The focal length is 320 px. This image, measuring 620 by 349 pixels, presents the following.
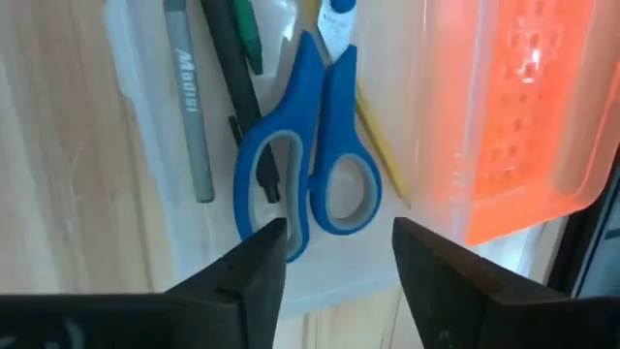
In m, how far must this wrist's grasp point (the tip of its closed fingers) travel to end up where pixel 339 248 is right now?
0.08

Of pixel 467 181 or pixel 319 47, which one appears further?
pixel 467 181

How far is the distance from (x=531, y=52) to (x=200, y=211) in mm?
208

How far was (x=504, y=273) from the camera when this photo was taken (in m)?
0.07

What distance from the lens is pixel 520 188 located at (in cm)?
22.4

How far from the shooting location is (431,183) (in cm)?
17.1

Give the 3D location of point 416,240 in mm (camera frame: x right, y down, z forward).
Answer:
(29, 18, 88)

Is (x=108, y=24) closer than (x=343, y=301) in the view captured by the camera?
Yes

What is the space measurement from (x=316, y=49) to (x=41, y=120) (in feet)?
0.34

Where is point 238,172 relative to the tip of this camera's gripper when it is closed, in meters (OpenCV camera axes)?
(-0.039, -0.021, 0.015)

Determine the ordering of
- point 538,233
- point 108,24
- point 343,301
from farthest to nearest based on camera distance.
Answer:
point 538,233 > point 343,301 > point 108,24

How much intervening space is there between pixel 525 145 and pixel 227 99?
0.642 ft

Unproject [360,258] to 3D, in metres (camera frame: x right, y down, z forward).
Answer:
(0.030, 0.049, 0.192)

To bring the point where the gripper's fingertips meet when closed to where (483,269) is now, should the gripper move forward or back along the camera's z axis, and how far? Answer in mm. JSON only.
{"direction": "back", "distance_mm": 39}

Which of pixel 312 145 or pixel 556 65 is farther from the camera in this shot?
pixel 556 65

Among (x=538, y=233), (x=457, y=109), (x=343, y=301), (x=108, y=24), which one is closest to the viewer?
(x=108, y=24)

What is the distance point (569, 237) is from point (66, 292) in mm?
364

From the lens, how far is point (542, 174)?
229 millimetres

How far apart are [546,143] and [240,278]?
0.24 m

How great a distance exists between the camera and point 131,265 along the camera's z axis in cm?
14.0

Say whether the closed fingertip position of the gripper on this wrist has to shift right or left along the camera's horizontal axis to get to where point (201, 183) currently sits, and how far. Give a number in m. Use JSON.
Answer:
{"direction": "left", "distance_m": 0.057}

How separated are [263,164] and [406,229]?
6.5 cm

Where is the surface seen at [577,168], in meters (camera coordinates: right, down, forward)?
(0.189, -0.007, 0.222)

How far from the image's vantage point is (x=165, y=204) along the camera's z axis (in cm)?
13.8

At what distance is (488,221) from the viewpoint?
210mm

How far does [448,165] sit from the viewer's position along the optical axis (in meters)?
0.16

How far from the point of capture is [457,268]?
0.07 metres
